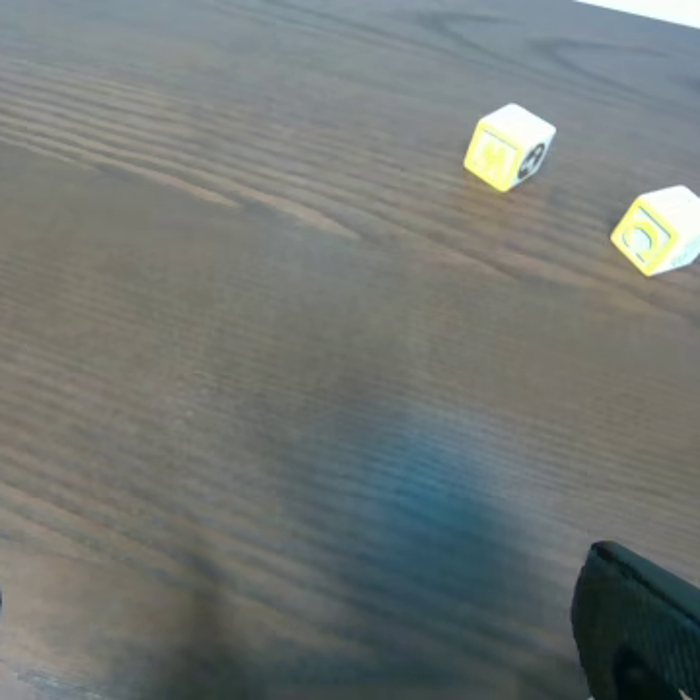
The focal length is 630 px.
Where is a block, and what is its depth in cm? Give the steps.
Pixel: (512, 142)
Endpoints: (488, 181), (528, 112)
Apparent size = √((528 − 488)² + (181 − 112)²) = 80 px
Physical size ≈ 4.0 cm
Distance = focal length × physical size ÷ apparent size = 630 × 4.0 ÷ 80 = 31.5 cm
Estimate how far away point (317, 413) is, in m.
0.244
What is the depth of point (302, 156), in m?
0.342
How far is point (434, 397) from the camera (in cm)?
25.4
